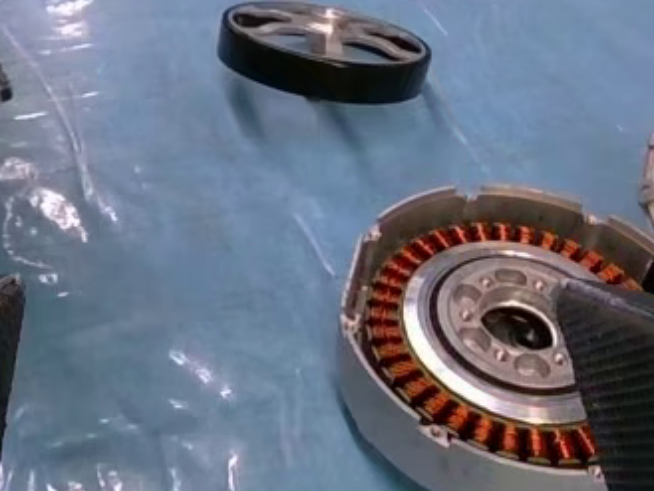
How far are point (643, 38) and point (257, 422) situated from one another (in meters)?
0.27

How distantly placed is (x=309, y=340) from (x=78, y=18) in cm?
21.7

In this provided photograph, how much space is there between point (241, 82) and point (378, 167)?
0.07 m

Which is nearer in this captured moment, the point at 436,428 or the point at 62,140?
the point at 436,428

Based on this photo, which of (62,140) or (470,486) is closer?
(470,486)

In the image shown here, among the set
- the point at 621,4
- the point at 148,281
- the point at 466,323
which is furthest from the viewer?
the point at 621,4

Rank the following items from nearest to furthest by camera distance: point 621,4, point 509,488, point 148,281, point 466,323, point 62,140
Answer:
point 509,488 < point 466,323 < point 148,281 < point 62,140 < point 621,4

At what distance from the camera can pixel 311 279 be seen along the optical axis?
253 mm

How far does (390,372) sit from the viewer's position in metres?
0.20

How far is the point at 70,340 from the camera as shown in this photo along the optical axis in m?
0.23

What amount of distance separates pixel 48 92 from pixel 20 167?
50 millimetres

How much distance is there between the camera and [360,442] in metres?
0.21

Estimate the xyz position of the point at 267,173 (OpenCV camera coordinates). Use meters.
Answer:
(-0.022, -0.026, 0.288)

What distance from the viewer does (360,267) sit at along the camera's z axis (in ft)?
0.72

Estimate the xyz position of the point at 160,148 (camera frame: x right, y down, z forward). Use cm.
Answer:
(-6.4, -3.7, 29.4)

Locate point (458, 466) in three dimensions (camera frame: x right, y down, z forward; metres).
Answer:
(0.029, 0.050, 0.185)

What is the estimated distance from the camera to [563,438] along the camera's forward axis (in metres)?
0.19

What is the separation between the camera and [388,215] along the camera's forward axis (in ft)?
0.76

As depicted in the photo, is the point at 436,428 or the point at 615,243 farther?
the point at 615,243

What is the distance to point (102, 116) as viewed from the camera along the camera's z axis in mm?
306

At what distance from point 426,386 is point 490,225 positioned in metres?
0.07

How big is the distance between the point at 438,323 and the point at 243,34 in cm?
14.3

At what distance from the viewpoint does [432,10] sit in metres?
0.38
